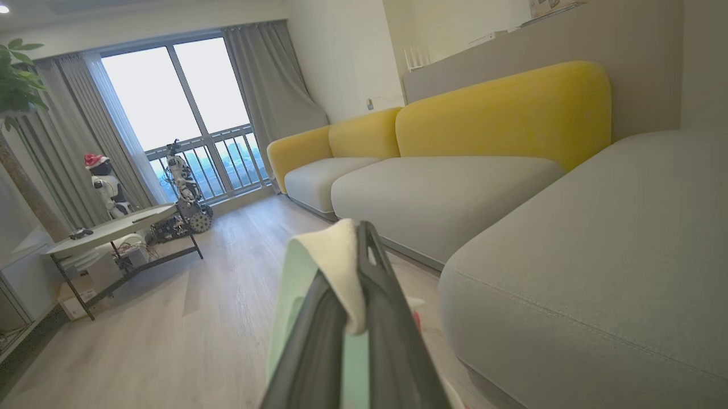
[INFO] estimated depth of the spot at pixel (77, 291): 1546 millimeters
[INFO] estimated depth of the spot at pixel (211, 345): 1105 millimeters
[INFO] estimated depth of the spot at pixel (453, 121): 1486 millimeters
